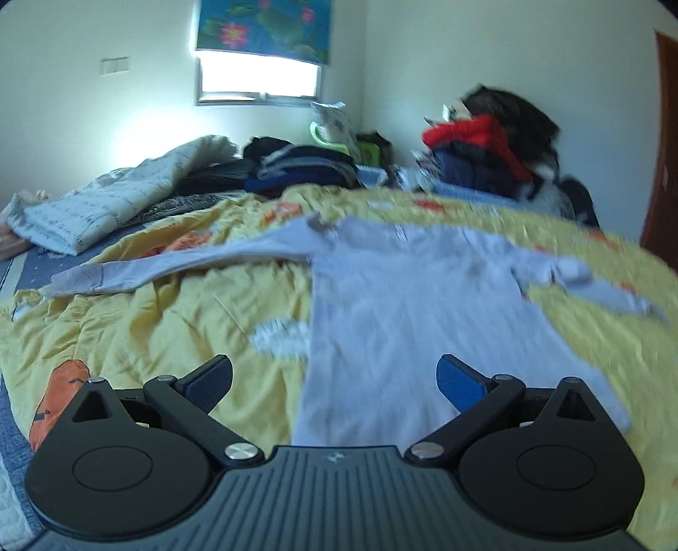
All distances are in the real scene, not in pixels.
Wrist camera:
Checking: how far is the point at (112, 60) from the point at (287, 424)? No need to be exact.
Answer: 214cm.
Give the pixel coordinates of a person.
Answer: Person not visible.
Is it the case that the point at (293, 57) is closer to the camera than the small pale lavender long-sleeved shirt at (407, 305)?
Answer: No.
need distance the point at (451, 514) to the point at (255, 500)
No need to be exact.
Answer: 3cm.
Depth reading at the yellow quilt at (170, 331)? No need to be exact.
Answer: 28cm.
